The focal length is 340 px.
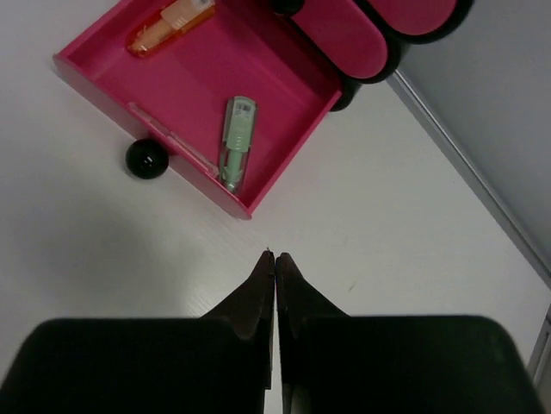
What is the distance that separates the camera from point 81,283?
0.242m

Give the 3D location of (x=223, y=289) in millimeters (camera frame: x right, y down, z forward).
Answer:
(-49, 65, 283)

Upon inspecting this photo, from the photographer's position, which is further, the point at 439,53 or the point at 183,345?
the point at 439,53

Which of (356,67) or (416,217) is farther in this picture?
(416,217)

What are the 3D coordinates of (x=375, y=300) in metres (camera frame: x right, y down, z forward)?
(0.096, 0.091, 0.344)

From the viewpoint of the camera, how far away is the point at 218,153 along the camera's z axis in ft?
0.949

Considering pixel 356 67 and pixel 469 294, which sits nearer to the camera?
pixel 356 67

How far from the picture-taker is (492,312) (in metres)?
0.411

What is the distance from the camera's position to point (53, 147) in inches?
9.75

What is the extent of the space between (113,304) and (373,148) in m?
0.291

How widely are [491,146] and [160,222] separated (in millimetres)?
424

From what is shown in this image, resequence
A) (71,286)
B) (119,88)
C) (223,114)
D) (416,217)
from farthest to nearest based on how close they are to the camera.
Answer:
(416,217) > (223,114) > (119,88) > (71,286)

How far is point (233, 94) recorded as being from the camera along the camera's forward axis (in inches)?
11.84

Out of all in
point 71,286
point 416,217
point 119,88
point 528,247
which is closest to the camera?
point 71,286

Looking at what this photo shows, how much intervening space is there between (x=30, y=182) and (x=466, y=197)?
17.70 inches

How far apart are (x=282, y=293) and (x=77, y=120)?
0.242 meters

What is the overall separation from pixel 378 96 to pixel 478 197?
0.613 ft

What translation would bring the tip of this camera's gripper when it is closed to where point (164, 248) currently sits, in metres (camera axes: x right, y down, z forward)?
(-0.091, 0.008, 0.120)

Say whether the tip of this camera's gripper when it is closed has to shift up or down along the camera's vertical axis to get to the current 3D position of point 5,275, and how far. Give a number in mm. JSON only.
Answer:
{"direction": "down", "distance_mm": 22}

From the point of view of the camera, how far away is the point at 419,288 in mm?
370

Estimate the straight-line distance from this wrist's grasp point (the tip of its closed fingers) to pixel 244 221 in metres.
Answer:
0.154

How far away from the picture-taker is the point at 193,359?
32 millimetres

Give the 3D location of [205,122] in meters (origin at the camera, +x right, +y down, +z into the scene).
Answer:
(-0.065, -0.075, 0.288)

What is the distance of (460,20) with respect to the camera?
0.203 metres

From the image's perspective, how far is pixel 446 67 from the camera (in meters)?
0.407

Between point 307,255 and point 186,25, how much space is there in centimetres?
22.6

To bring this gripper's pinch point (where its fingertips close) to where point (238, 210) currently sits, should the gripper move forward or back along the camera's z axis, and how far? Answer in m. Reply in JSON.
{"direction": "forward", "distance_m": 0.115}
